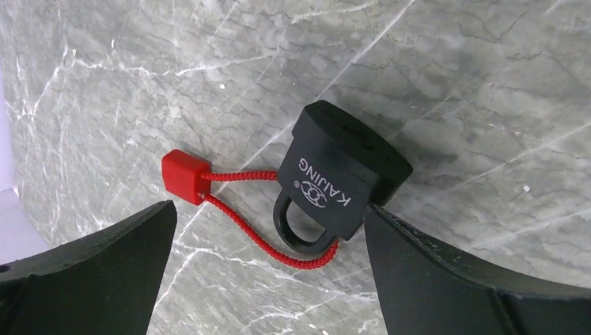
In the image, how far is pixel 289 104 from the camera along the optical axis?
0.20m

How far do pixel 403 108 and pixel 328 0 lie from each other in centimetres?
6.3

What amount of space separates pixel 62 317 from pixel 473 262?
9.9 centimetres

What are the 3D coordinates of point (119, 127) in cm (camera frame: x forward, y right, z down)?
(31.3, -16.4, -3.7)

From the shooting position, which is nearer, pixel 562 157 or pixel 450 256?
pixel 450 256

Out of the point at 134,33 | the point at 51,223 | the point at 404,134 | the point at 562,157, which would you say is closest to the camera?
the point at 562,157

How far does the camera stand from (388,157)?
0.517ft

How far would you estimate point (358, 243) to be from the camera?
19.7 centimetres

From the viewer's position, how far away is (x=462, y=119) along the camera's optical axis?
0.15m

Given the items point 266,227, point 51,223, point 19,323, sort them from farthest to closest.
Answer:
point 51,223 > point 266,227 > point 19,323

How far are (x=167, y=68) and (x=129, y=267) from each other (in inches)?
7.20

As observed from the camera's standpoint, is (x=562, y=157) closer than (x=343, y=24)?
Yes

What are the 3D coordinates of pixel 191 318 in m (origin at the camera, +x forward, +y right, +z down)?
(0.339, -0.105, 0.153)

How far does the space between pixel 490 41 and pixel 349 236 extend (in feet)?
0.33

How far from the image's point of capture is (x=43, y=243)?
562 mm

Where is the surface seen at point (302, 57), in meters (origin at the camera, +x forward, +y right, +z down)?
(0.183, 0.004, -0.058)

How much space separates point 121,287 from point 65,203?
0.44 m

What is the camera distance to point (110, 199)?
36.8 centimetres

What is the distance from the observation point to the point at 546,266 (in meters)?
0.15

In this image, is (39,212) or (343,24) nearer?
(343,24)

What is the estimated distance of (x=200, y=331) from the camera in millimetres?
336

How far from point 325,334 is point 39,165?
46.5 centimetres

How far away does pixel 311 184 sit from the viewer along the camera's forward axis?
16.8cm
